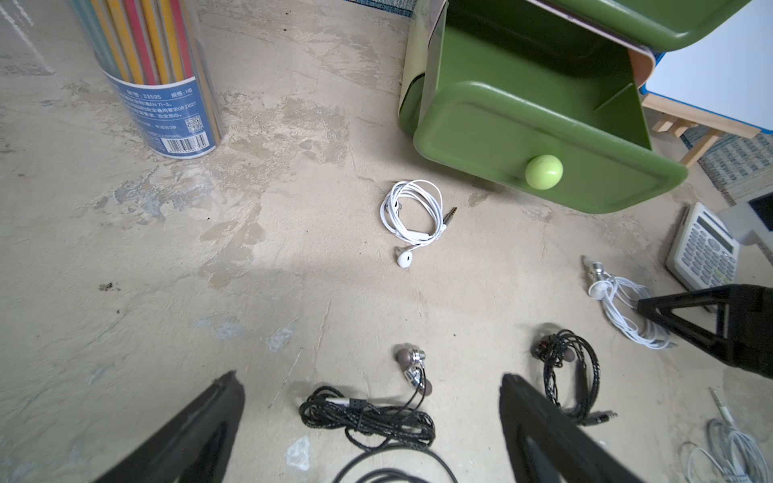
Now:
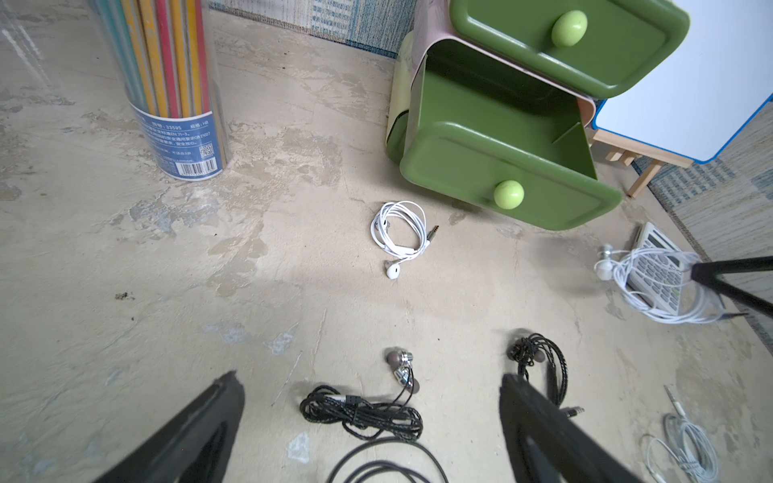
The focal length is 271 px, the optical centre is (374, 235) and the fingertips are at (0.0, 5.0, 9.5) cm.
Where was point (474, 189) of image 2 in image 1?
[501, 166]
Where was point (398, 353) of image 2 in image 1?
[409, 352]
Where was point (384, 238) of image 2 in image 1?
[395, 222]
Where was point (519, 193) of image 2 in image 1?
[557, 171]
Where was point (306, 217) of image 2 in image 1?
[308, 198]
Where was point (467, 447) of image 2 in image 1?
[484, 455]
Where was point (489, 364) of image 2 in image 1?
[511, 363]
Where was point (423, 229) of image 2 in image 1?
[439, 212]
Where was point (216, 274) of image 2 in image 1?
[209, 263]
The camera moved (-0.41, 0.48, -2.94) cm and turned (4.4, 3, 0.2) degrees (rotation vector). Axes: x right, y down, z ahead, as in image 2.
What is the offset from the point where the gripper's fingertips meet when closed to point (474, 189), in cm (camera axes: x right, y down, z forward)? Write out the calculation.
Same point in image 1: (501, 166)
Lens distortion: small
Corrected for the turn = (501, 166) rotated by (-4.4, -3, -0.2) degrees = (482, 189)
Disparity in x = 482 - 474 = 8 px, too small to triangulate
Depth by eye ≈ 25.0 cm
Right of the camera ≈ 9.2 cm
Down from the camera ≈ -3.9 cm
Offset = (right, down, depth) - fingertips = (9.2, -3.9, 25.0) - (0.0, 5.0, 9.5) = (9.2, -8.9, 15.5) cm
Between the fingers? no
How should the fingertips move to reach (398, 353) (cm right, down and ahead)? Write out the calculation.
Same point in image 1: (409, 352)
Lens distortion: small
Corrected for the turn = (409, 352) rotated by (-4.4, -3, -0.2) degrees = (396, 377)
Disparity in y = 377 - 353 = 24 px
Pixels from centre = 377 - 235 = 142 px
Depth = (focal length · move down - pixels from centre · move ahead) / disparity = (271 · 0.48 - 142 · (-2.94)) / 24 = (130.08 - (-417.48)) / 24 = 547.56 / 24 = 22.8 cm
Right of the camera ≈ 2.0 cm
Down from the camera ≈ 9.4 cm
Offset = (right, down, depth) - fingertips = (2.0, 9.4, 22.8) - (0.0, 5.0, 9.5) = (2.0, 4.4, 13.3) cm
Between the fingers? no
